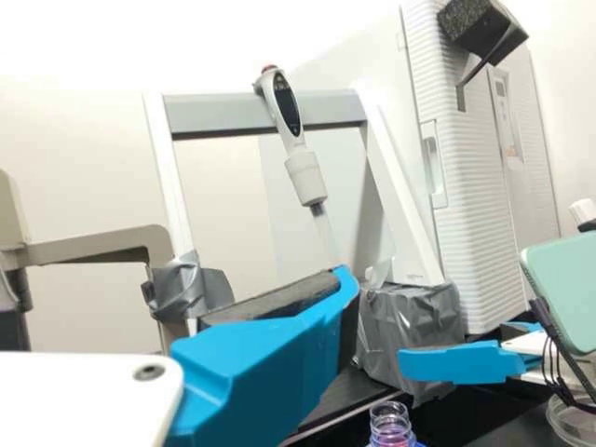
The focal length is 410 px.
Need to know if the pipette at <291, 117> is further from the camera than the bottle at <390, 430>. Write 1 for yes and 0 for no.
1
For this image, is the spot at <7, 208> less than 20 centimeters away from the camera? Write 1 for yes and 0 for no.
0
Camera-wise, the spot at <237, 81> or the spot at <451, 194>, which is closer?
The spot at <451, 194>.
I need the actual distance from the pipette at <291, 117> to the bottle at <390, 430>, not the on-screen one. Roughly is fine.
Around 34 centimeters.
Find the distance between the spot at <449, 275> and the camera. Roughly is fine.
Around 52 centimeters.
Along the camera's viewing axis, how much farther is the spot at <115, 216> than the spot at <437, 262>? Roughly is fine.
Around 56 centimeters.
